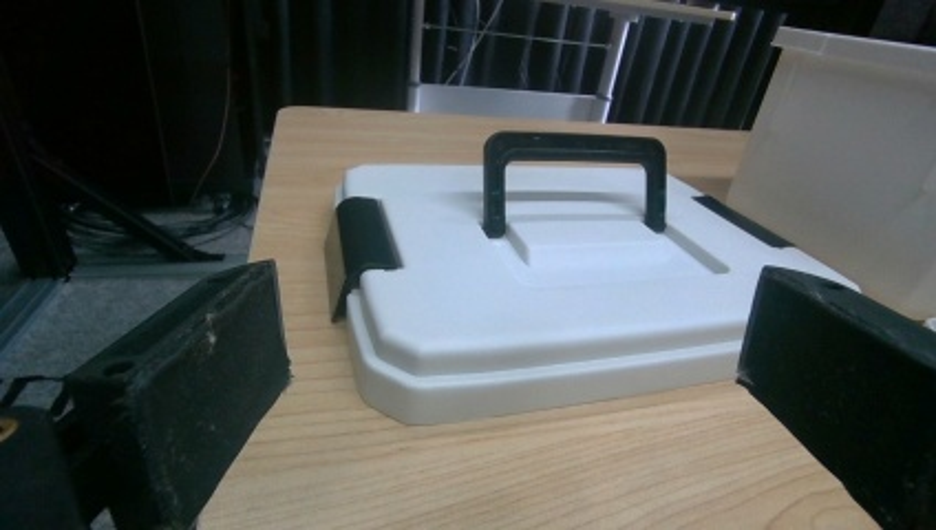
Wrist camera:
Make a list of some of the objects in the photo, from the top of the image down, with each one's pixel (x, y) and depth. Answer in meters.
1. black curtain: [341, 51], 1.619 m
2. white metal frame: [422, 98], 1.717 m
3. translucent plastic bin: [839, 160], 0.283 m
4. white plastic box lid: [579, 299], 0.191 m

